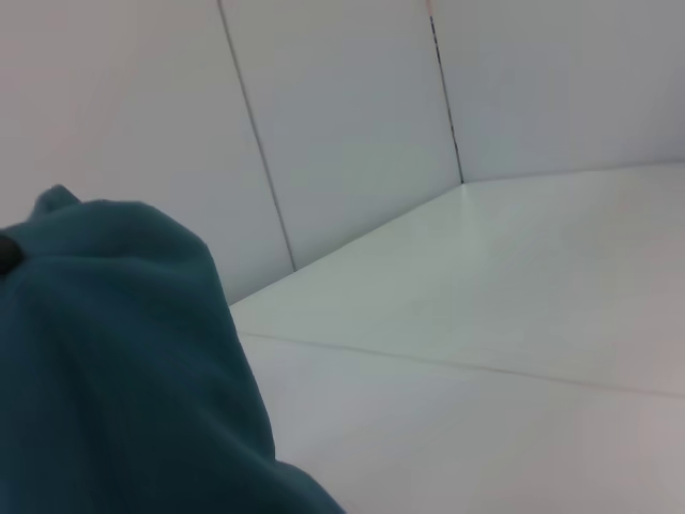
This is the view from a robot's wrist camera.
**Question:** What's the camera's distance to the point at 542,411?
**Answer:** About 404 millimeters.

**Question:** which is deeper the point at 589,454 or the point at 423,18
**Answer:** The point at 423,18.

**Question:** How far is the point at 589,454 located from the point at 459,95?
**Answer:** About 846 millimeters.

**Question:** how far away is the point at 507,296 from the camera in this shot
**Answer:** About 605 millimeters.

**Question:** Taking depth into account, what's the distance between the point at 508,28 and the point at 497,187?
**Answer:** About 248 millimeters.

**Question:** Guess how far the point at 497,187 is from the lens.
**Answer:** About 1083 millimeters.

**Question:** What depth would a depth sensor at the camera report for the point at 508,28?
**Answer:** About 1006 millimeters.

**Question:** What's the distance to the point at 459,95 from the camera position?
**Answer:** About 1104 millimeters.

